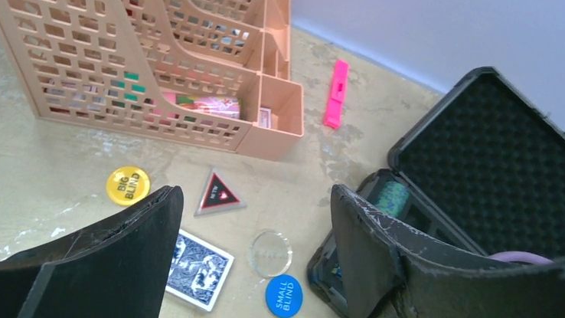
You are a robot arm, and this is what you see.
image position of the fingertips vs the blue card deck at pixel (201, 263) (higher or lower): higher
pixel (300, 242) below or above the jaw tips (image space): below
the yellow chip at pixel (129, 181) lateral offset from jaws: 6.6 inches to the left
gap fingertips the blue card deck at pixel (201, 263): 10.7 inches
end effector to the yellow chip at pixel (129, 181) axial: 5.9 inches
